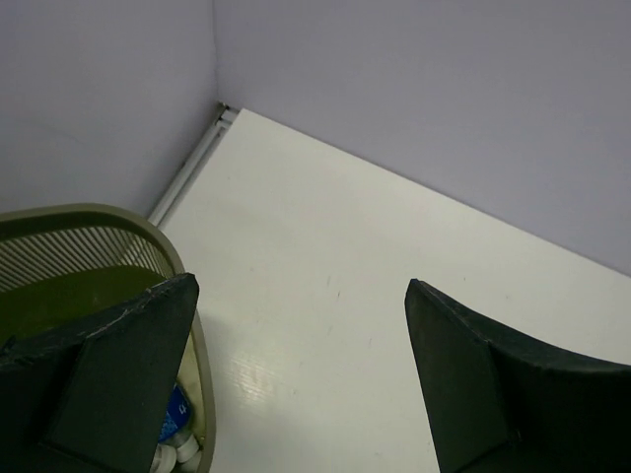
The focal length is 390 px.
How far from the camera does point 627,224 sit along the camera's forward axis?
612 millimetres

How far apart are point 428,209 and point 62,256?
562 mm

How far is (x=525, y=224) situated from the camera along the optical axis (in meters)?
0.702

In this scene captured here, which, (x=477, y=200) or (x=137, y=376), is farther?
(x=477, y=200)

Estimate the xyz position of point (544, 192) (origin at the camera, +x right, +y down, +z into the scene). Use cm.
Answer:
(37.0, -7.7, 62.0)

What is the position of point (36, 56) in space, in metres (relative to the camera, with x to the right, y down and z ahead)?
(-0.240, -0.158, 0.330)

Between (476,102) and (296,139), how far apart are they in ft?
1.034

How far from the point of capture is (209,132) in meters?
0.719

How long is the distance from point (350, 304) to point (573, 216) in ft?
1.324

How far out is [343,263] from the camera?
2.073ft

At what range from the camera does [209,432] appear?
0.826 feet

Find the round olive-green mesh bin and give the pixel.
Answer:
(99, 212)

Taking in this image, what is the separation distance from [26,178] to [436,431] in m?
0.429

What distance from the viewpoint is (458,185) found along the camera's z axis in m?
0.682

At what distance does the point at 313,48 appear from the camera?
554mm

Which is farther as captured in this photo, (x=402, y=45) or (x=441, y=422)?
(x=402, y=45)

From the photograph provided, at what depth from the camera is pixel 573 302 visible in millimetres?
674
